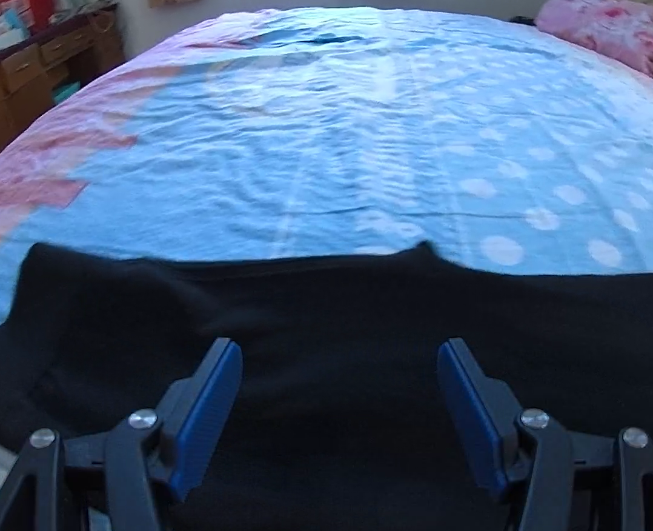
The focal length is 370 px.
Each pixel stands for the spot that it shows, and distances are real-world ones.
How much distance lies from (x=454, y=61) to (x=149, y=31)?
219.2 cm

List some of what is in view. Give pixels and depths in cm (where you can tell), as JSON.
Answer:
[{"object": "black pants", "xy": [349, 352], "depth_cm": 16.8}, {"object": "bed", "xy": [349, 139], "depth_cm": 34.1}, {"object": "desk", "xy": [28, 92]}]

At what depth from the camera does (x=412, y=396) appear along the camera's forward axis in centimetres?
15.2

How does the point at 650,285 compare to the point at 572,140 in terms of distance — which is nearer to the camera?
the point at 650,285

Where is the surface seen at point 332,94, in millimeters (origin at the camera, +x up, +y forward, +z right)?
(213, 431, 7)

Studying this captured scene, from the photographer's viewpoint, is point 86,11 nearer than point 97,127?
No

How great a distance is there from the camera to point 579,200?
26.1cm

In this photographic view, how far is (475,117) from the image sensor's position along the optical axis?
1.247ft

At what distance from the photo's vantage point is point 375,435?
5.56 inches

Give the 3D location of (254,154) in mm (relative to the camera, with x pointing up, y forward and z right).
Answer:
(102, 328, -67)

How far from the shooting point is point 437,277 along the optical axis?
187mm

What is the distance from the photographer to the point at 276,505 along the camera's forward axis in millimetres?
122

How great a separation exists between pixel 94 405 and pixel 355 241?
0.591 ft

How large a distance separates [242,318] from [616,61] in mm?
1229

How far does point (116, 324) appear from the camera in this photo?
6.54 inches

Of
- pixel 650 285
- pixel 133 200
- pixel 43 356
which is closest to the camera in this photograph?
pixel 43 356

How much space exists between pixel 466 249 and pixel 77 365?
0.239 meters

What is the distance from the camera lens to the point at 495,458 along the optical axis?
0.209ft
